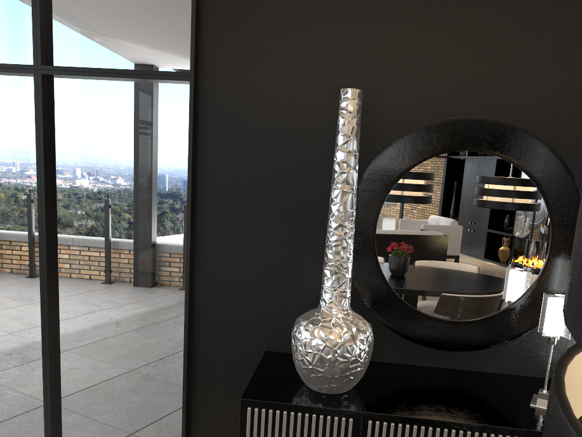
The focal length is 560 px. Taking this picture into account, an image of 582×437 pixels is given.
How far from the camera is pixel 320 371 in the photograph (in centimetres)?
217

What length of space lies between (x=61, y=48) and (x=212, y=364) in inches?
65.5

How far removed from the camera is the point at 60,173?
2.76 metres

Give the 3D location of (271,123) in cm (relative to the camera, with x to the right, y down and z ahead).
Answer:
(-9, -43, 263)

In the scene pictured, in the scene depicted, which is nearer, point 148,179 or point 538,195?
point 538,195

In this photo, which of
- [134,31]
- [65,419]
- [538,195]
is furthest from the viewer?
[65,419]

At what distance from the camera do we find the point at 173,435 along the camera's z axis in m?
2.83

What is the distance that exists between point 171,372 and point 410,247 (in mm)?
1350

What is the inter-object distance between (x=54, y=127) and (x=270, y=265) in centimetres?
122

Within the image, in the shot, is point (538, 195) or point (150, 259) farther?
point (150, 259)

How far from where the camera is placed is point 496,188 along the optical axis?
2.51 meters

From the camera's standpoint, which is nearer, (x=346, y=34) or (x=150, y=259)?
(x=346, y=34)

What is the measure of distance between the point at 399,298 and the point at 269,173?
84 centimetres

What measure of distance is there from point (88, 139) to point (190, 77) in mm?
591

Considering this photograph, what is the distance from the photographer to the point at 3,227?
282 cm

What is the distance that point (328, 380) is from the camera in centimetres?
217

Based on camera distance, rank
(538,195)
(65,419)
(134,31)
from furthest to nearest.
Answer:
1. (65,419)
2. (134,31)
3. (538,195)

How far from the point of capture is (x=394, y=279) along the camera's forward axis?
8.54ft

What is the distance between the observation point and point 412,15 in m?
2.51

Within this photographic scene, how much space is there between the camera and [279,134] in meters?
2.63

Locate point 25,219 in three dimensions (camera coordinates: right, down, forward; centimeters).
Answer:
(-132, 1, 281)

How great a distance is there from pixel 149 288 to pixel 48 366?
0.68 meters

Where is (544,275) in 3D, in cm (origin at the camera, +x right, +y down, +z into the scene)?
(114, 26, 251)
